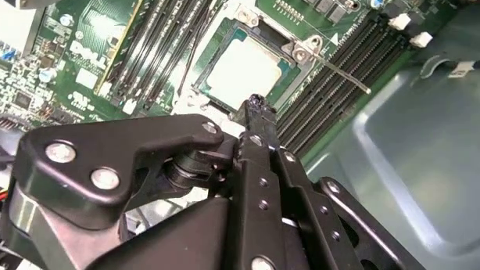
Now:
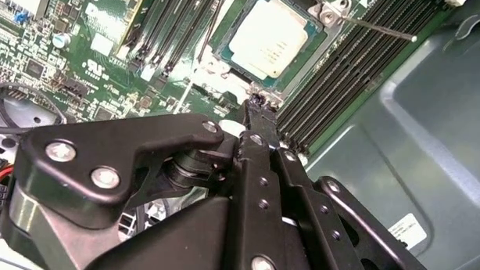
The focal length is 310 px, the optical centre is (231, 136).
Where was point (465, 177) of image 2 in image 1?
[418, 217]
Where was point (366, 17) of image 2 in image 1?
[337, 54]
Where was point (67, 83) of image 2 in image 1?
[54, 114]
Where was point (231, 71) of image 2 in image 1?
[209, 103]
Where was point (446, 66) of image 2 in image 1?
[412, 102]
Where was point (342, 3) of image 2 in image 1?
[313, 41]
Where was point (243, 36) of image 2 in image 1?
[220, 72]
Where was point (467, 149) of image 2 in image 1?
[422, 189]
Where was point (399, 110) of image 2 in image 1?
[369, 143]
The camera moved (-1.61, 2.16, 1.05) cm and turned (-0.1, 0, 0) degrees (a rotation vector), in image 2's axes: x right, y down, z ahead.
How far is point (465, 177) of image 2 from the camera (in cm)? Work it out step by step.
In image 1: (418, 217)
Lens distortion: small
With the camera's turn undone = (418, 217) rotated by (0.1, 0, 0) degrees = (418, 216)
Disparity in x = 418 − 465 = -47 px
Pixels from centre = 418 − 231 = 187 px
Depth = (focal length × move right − pixels from centre × move ahead) / disparity = (310 × (-1.61) − 187 × 1.05) / (-47) = (-499.1 − 196.35) / (-47) = -695.45 / (-47) = 14.8 cm
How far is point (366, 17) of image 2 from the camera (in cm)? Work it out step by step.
In image 1: (337, 54)
Lens distortion: small
With the camera's turn undone = (337, 54) rotated by (0.1, 0, 0) degrees = (337, 53)
Disparity in y = 53 − 17 = 36 px
Pixels from centre = 53 − 136 = -83 px
Depth = (focal length × move down − pixels from centre × move ahead) / disparity = (310 × 2.16 − (-83) × 1.05) / 36 = (669.6 − (-87.15)) / 36 = 756.75 / 36 = 21.0 cm
